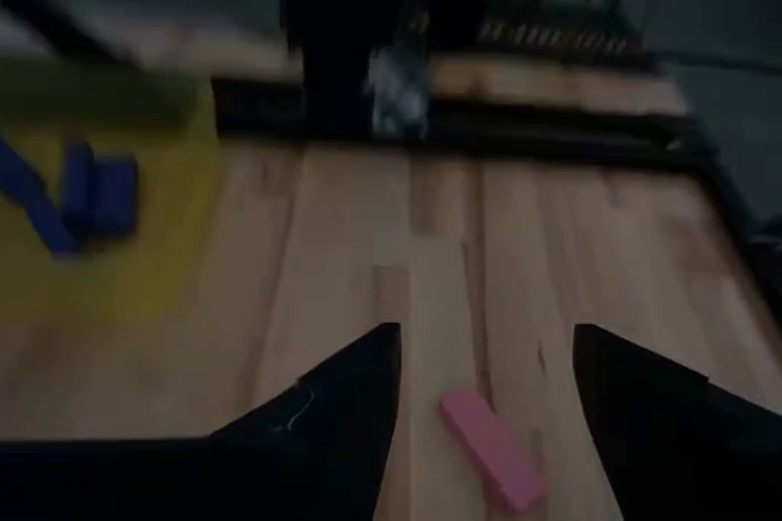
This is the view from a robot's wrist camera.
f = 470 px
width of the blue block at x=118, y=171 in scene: 0.029 meters
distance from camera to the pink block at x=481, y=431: 0.289 meters
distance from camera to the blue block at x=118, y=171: 0.371 meters
